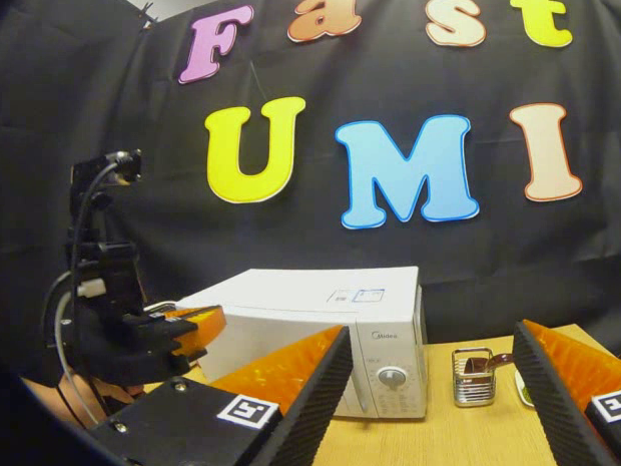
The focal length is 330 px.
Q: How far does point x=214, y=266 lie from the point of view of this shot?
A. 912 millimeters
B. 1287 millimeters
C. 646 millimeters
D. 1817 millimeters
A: A. 912 millimeters
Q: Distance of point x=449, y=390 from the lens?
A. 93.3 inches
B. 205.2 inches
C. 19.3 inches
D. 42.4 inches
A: C. 19.3 inches
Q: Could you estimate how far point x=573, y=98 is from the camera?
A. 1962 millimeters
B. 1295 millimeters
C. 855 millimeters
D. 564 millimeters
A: D. 564 millimeters
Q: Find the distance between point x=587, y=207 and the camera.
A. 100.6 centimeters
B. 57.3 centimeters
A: B. 57.3 centimeters
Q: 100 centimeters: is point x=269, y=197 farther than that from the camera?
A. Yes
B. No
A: B. No
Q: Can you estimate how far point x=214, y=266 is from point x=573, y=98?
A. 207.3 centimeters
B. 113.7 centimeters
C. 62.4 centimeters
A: B. 113.7 centimeters
